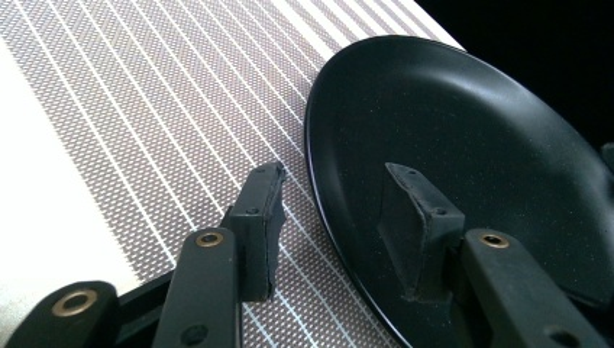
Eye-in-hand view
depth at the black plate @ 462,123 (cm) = 20.4
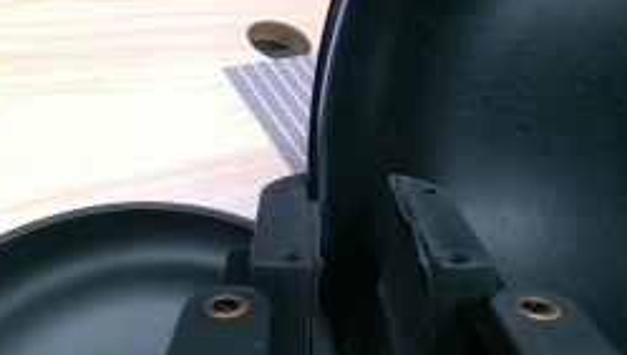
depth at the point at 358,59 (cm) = 11.6
